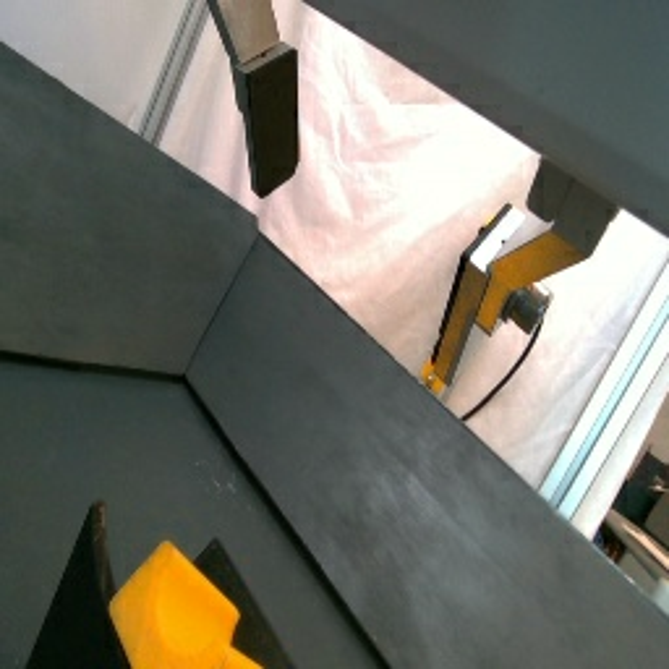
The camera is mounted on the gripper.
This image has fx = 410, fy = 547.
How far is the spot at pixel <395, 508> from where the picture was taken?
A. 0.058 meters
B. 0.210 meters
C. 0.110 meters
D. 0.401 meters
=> D
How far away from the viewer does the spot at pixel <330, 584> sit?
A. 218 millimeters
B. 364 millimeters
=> B
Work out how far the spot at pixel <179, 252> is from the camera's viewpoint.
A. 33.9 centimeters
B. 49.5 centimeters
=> B
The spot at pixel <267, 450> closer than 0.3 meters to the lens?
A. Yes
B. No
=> B
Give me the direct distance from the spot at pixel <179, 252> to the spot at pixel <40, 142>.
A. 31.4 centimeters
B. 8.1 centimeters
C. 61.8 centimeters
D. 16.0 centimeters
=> D
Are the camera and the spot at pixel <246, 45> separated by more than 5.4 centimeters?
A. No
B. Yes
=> B
